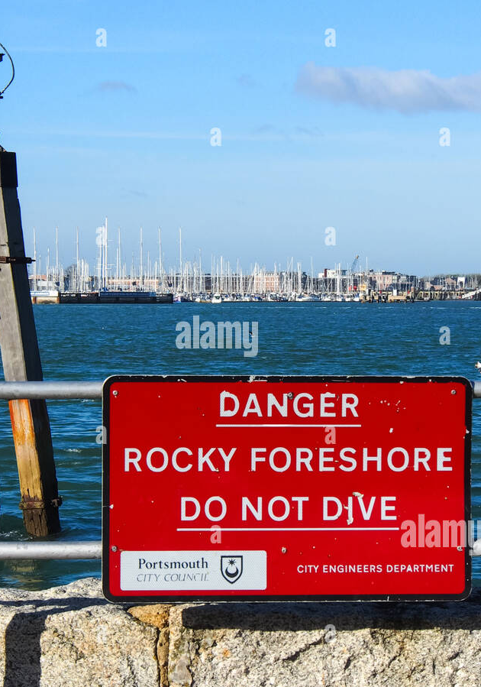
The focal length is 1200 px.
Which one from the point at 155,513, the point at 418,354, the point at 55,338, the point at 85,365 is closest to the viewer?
the point at 155,513

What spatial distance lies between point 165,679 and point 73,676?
313 mm

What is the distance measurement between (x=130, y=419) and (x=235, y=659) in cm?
90

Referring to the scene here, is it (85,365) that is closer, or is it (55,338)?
(85,365)

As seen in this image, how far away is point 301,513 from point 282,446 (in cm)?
23

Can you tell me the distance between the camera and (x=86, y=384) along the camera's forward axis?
3913 millimetres

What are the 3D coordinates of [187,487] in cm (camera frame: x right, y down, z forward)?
(-18, 48, 401)

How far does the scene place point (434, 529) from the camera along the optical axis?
4.05 meters

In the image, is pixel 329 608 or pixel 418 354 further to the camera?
pixel 418 354

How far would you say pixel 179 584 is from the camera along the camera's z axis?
397 centimetres

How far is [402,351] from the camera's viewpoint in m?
62.1

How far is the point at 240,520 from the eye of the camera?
401 cm

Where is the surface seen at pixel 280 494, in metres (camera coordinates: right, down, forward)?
(0.13, 0.50, 4.01)

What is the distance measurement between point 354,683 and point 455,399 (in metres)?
1.04

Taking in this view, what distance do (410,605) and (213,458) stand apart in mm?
879

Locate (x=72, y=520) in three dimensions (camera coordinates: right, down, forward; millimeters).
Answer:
(-2350, 2474, 16731)

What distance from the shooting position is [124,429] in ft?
13.1

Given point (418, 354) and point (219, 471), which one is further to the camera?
point (418, 354)

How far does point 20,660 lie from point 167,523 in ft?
2.30

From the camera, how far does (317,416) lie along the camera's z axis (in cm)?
402

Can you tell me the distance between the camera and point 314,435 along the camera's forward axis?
402cm

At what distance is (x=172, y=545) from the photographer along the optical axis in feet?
13.1

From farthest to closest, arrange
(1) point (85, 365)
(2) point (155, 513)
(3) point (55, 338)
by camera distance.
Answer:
(3) point (55, 338)
(1) point (85, 365)
(2) point (155, 513)
